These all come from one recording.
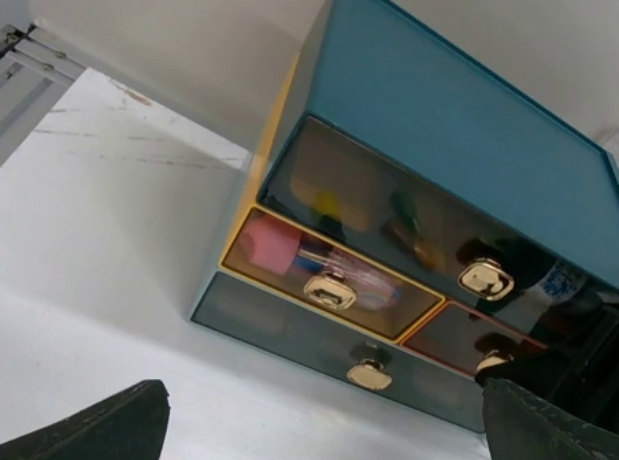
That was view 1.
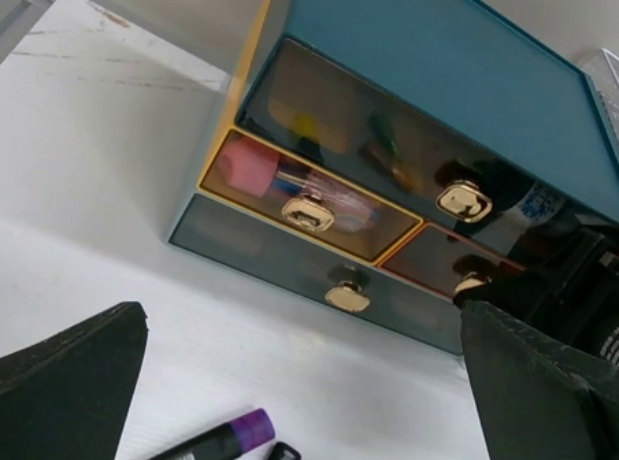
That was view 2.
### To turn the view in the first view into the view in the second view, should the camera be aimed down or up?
Down.

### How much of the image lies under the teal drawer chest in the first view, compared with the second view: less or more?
Less.

